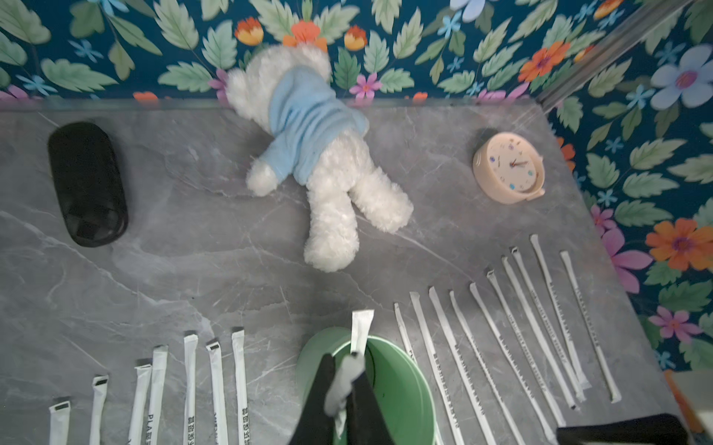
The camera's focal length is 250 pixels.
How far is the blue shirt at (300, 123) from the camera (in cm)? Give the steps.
Physical size ≈ 12.7 cm
Edges: (261, 158), (335, 93)
Apparent size = √((335 - 261)² + (158 - 93)²) = 98 px
Depth = focal length × physical size / apparent size = 250 × 12.7 / 98 = 32.4 cm
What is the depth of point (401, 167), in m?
0.451
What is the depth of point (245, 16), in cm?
32.8
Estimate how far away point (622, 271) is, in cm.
53.5
